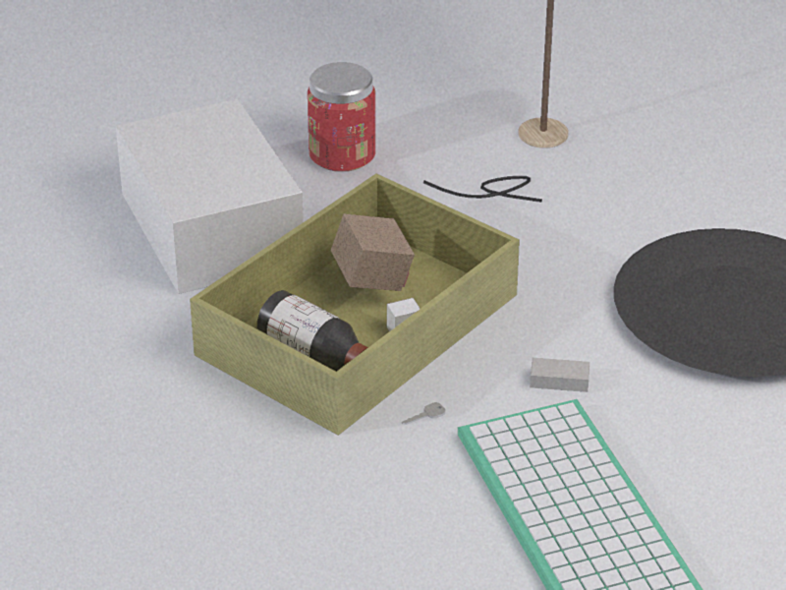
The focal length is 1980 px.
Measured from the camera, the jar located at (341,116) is two hundred thirty centimetres away.
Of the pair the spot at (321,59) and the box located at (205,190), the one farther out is the spot at (321,59).
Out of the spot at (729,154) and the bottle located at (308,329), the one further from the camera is the spot at (729,154).
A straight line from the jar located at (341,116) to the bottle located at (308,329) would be thirty-seven centimetres long.
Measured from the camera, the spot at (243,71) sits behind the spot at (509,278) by forty centimetres.
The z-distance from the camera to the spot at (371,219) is two hundred thirteen centimetres.
